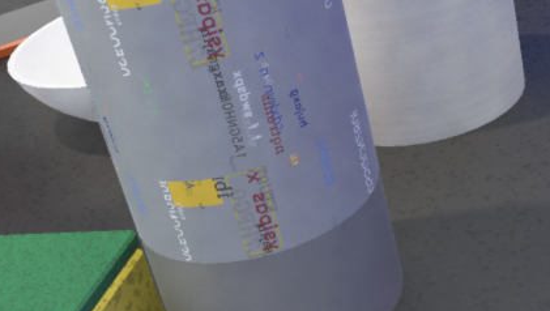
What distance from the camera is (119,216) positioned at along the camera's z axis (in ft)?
1.366

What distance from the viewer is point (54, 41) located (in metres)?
0.540

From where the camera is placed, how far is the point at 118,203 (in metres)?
0.427

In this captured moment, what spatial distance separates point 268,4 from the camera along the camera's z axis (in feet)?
0.853

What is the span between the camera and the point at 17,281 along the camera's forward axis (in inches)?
12.44

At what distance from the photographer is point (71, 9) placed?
26.9 centimetres

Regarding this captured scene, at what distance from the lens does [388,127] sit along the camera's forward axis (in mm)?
409

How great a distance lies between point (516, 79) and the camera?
42.0 centimetres

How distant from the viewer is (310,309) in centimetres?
29.6
